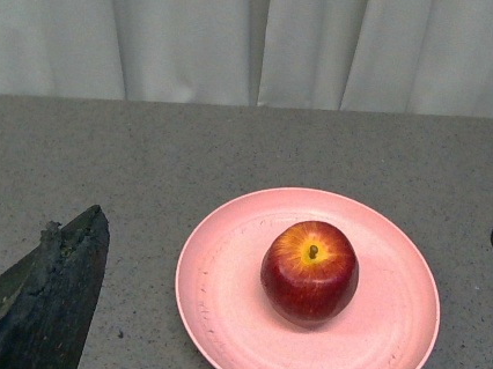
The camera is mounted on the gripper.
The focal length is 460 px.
Query: Left or right: which way must the jaws travel to line up with the apple?
Result: It's right for the apple.
Query: Up-down offset from the TCP line to the plate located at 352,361, per the wrist camera? Measure in m.
Result: Looks like 0.271 metres down.
Query: Should the hand be moved left or right to match up with the plate?
Result: I'd say right.
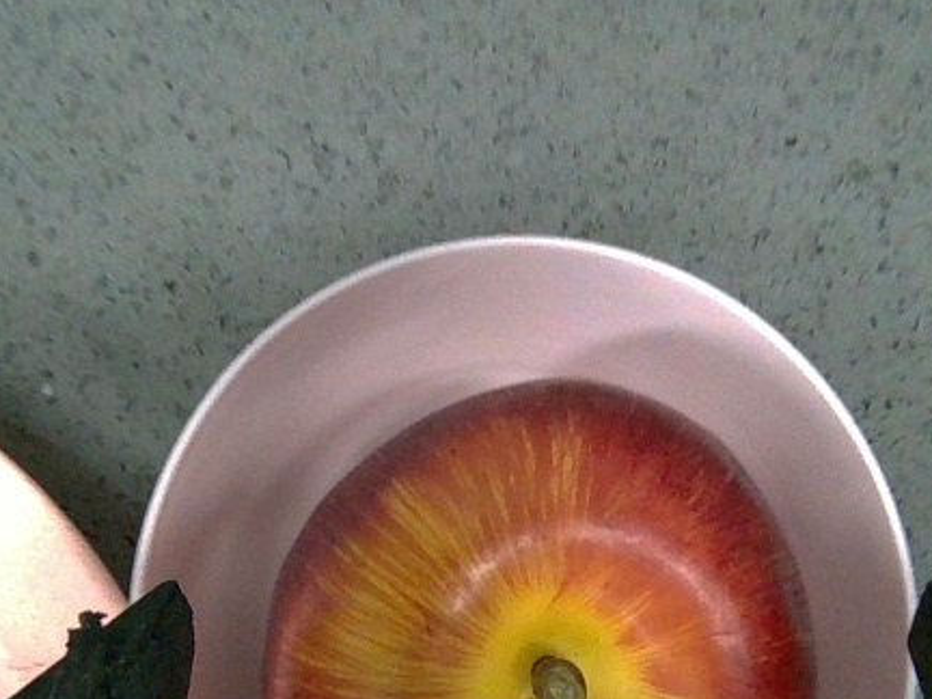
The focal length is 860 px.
Query: Left or right: which way must the jaws travel to line up with the bowl located at 443,324?
Result: It's left for the bowl located at 443,324.
Query: Up-down offset from the TCP line to the apple, per the wrist camera? Measure in m.
Result: Looks like 0.003 metres down.
